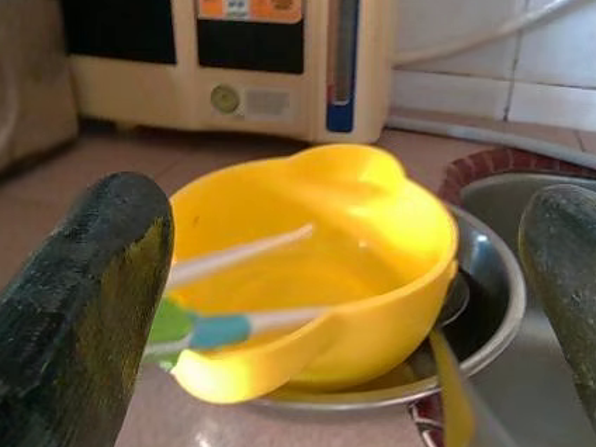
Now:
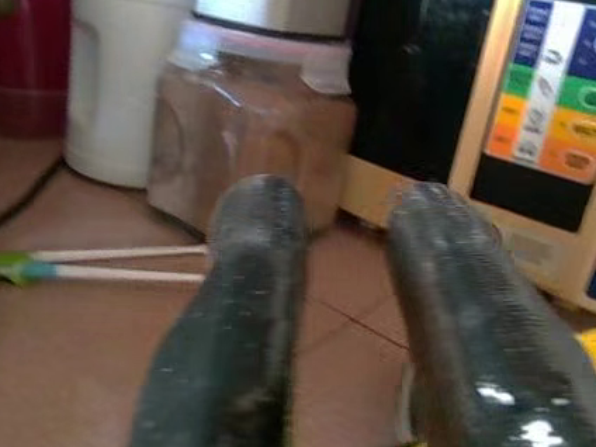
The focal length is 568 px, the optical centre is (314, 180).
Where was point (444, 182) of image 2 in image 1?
[172, 58]
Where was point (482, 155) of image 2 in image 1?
[198, 20]
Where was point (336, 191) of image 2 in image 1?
[69, 98]
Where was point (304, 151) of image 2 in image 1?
[0, 57]
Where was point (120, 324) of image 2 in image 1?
out of view
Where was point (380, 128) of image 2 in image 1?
[92, 18]
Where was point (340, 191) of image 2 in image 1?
[74, 97]
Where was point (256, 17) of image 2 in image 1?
out of view
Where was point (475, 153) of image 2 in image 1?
[191, 20]
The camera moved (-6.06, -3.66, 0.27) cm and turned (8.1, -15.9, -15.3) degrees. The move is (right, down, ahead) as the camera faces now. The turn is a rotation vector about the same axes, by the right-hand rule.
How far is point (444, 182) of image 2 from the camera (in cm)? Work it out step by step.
In image 1: (172, 58)
Lens distortion: small
Corrected for the turn = (172, 58) rotated by (-8.1, 15.9, 15.3) degrees = (357, 130)
Disparity in x = 357 − 444 = -87 px
Pixels from centre = 357 − 314 = 43 px
Depth = (focal length × move right − pixels from centre × move ahead) ÷ disparity = (568 × (-6.06) − 43 × 0.27) ÷ (-87) = (-3442.08 − 11.61) ÷ (-87) = -3453.69 ÷ (-87) = 39.7 cm
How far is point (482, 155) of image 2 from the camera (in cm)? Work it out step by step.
In image 1: (198, 20)
Lens distortion: small
Corrected for the turn = (198, 20) rotated by (-8.1, 15.9, 15.3) degrees = (391, 101)
Disparity in x = 391 − 482 = -91 px
Pixels from centre = 391 − 314 = 77 px
Depth = (focal length × move right − pixels from centre × move ahead) ÷ disparity = (568 × (-6.06) − 77 × 0.27) ÷ (-91) = (-3442.08 − 20.79) ÷ (-91) = -3462.87 ÷ (-91) = 38.1 cm
